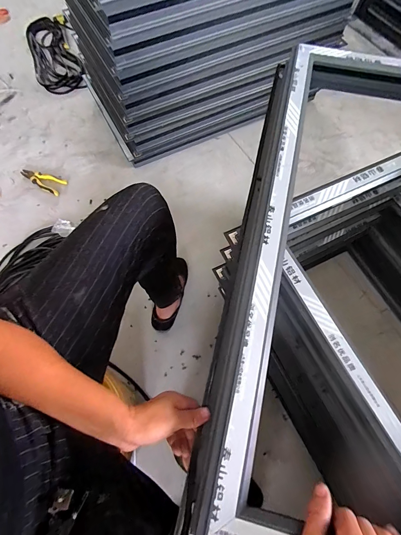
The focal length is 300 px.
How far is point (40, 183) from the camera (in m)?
1.18
